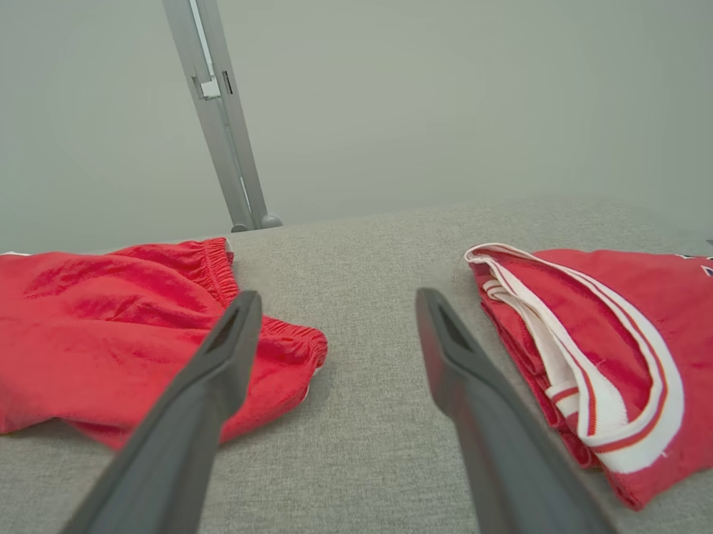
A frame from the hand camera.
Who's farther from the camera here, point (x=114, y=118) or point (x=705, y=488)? point (x=114, y=118)
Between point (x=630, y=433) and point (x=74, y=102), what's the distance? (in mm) 680
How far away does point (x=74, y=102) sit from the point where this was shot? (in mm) 505
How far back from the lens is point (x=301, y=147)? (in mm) 568
